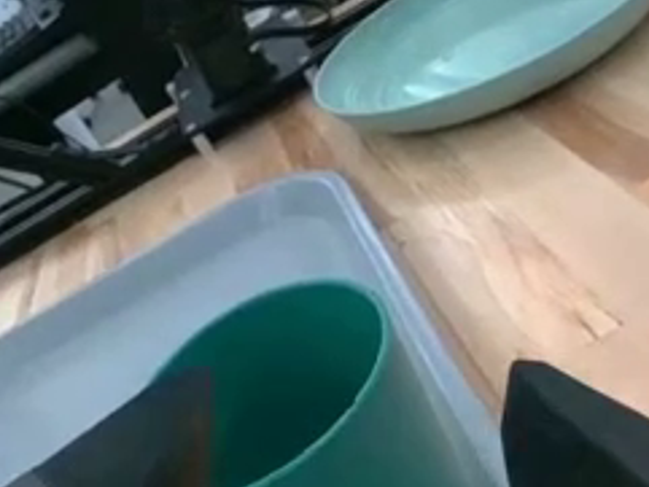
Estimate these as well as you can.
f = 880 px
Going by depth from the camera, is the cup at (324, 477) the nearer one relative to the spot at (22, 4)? yes
